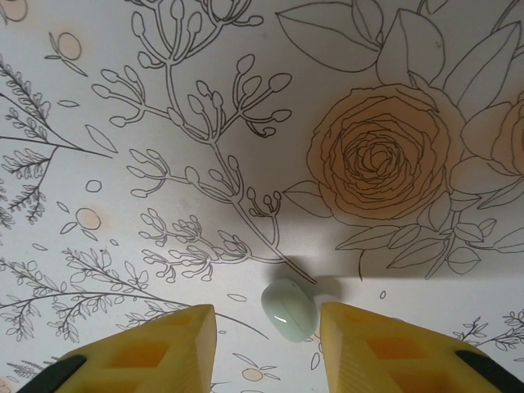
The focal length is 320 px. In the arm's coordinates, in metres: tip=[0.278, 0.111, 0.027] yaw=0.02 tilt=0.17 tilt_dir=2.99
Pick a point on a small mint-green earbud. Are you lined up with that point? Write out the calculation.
Small mint-green earbud: pixel (288, 307)
Going straight down, the gripper lands at: (273, 293)
Offset right in the picture: about 0.006 m
Offset up in the picture: about -0.003 m
Picture right, in the arm's axes = (cos(yaw), sin(yaw)) = (cos(0.02), sin(0.02)) = (1.000, 0.020)
Picture up, in the arm's axes = (-sin(yaw), cos(yaw)) = (-0.020, 1.000)
Move = offset right * picture right + offset up * picture up = 0.006 * (1.000, 0.020) + (-0.003) * (-0.020, 1.000) = (0.006, -0.003) m
New position = tip + move = (0.278, 0.111) + (0.006, -0.003) = (0.284, 0.108) m
Distance to move = sqrt(0.006^2 + (-0.003)^2) = 0.007 m
Lined up (within 0.02 m)? 0.007 < 0.02, so yes
